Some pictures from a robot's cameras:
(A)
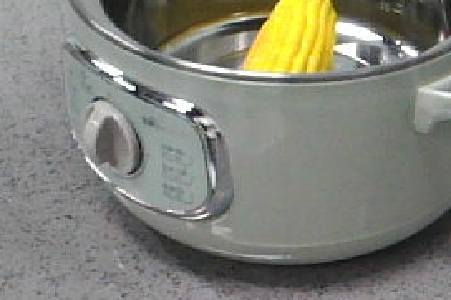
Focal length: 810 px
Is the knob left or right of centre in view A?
left
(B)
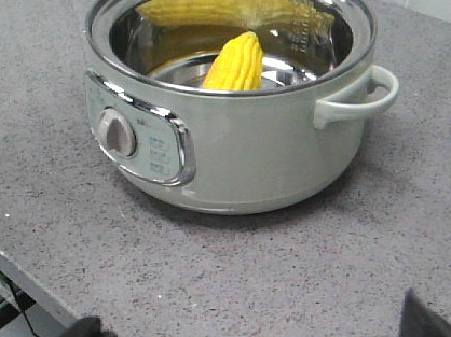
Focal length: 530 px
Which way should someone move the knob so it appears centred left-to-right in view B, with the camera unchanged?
right
